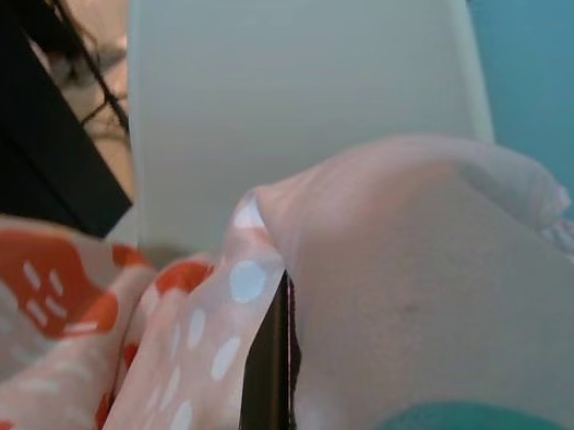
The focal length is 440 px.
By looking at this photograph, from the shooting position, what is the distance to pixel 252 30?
1.044ft

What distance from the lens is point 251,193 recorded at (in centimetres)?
13.7

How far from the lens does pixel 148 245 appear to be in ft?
1.376

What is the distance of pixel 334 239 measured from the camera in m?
0.074

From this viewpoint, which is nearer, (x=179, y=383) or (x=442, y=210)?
(x=442, y=210)

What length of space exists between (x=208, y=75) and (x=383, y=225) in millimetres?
306

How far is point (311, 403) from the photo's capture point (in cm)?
6.8

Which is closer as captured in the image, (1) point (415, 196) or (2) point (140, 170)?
(1) point (415, 196)

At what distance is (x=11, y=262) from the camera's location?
0.198 metres

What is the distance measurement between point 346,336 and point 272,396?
0.57 inches

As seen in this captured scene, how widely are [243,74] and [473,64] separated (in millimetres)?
163

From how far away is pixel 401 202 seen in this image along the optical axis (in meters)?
0.072

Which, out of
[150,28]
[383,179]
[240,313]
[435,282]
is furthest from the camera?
[150,28]

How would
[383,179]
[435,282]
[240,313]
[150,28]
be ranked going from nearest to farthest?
[435,282] < [383,179] < [240,313] < [150,28]

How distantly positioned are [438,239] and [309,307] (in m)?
0.024

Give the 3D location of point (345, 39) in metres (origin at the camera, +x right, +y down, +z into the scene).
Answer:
(0.040, -0.120, 0.297)

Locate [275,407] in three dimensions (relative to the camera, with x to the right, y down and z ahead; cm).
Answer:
(-0.2, 2.8, 6.5)

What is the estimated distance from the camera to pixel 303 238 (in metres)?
0.085

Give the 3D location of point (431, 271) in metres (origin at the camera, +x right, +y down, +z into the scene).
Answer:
(0.020, 0.008, 0.061)

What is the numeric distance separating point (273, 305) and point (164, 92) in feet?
1.051

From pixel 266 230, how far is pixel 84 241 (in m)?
0.154

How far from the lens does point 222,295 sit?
0.121 meters

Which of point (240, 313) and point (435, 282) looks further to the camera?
point (240, 313)
